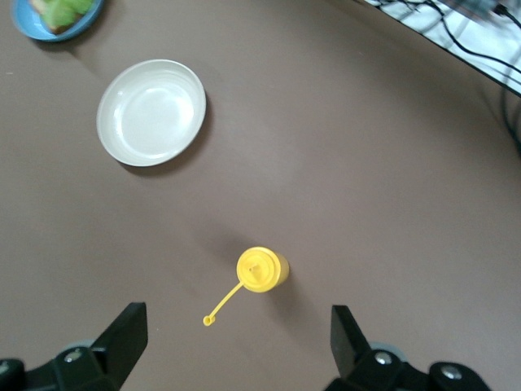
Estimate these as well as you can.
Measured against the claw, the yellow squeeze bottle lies right.
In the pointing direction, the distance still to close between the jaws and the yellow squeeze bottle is 16 centimeters.
